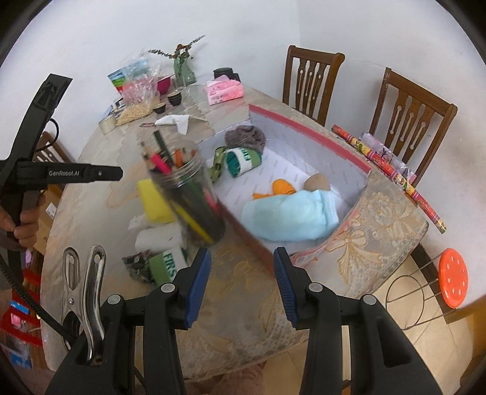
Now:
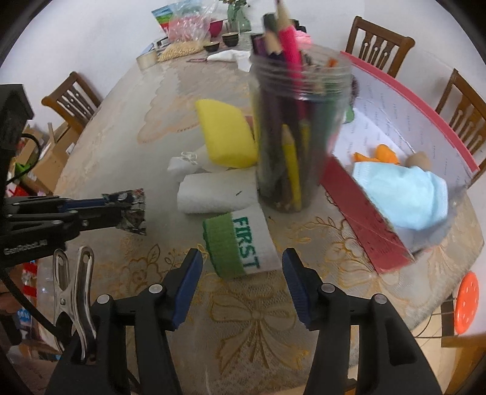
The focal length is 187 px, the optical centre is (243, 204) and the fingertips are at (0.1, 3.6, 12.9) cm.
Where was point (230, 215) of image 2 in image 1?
[162, 253]
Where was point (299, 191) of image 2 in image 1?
[205, 233]
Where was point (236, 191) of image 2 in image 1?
[169, 238]
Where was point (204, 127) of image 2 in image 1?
[143, 200]
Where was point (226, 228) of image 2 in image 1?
[160, 262]
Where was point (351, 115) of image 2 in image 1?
[257, 160]
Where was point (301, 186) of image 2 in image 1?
[204, 230]
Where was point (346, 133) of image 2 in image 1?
[253, 177]
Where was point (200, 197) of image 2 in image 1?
[148, 245]
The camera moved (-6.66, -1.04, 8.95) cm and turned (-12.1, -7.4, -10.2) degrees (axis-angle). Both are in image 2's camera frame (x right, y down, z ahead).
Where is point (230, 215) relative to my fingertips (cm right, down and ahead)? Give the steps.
In image 1: (162, 253)
Lens distortion: too large to triangulate
Estimated depth ~ 14.9 cm
Right of the camera = (x - centre x) * depth / focal length = (230 - 243) * 14.9 / 187 = -1.0 cm
Down from the camera = (y - centre y) * depth / focal length = (215 - 204) * 14.9 / 187 = 0.9 cm
Offset = (right, down, depth) - fingertips = (-1.0, 0.9, 14.9) - (0.1, 3.6, 12.9) = (-1.1, -2.7, 2.0) cm
Would closing now pinch that exact spot? no
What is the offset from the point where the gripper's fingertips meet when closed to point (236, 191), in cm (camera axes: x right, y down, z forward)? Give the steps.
In image 1: (169, 238)
Lens distortion: too large to triangulate
Estimated depth ~ 16.9 cm
Right of the camera = (x - centre x) * depth / focal length = (236 - 243) * 16.9 / 187 = -0.6 cm
Down from the camera = (y - centre y) * depth / focal length = (191 - 204) * 16.9 / 187 = -1.2 cm
Offset = (right, down, depth) - fingertips = (-0.6, -1.2, 16.9) - (0.1, 3.6, 12.9) = (-0.7, -4.8, 4.0) cm
Would closing now pinch that exact spot? no
